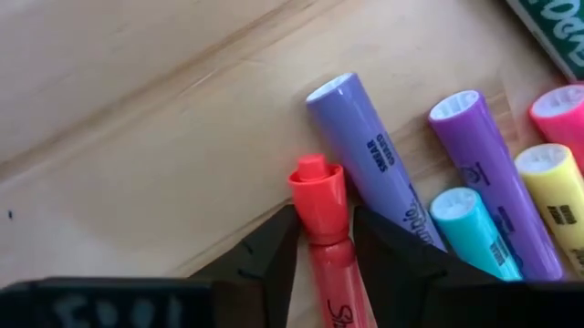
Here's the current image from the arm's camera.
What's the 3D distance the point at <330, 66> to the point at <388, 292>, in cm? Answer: 7.1cm
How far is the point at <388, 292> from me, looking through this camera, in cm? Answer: 7.7cm
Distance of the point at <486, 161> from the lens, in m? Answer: 0.102m
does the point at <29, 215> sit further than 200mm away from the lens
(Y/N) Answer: N
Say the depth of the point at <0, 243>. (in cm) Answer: 9.3cm
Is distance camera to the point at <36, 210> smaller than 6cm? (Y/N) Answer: N
